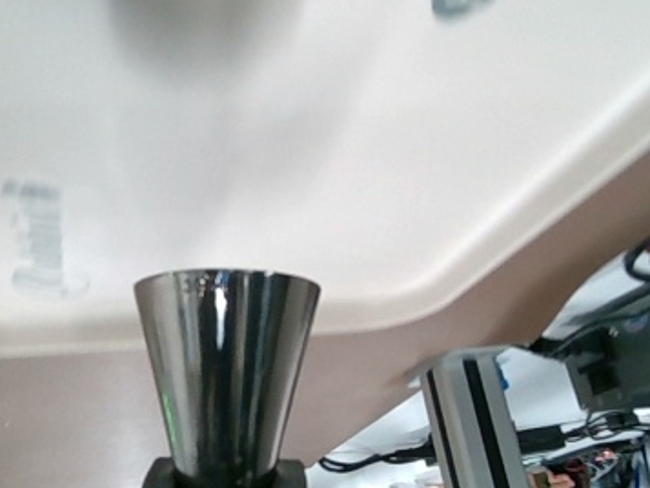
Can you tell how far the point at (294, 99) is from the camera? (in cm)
18 cm

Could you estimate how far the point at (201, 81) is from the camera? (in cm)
17 cm

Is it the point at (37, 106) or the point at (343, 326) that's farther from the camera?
the point at (343, 326)

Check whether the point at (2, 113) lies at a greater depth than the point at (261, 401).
yep

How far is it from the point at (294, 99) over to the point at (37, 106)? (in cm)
6 cm

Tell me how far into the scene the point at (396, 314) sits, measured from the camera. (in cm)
34 cm

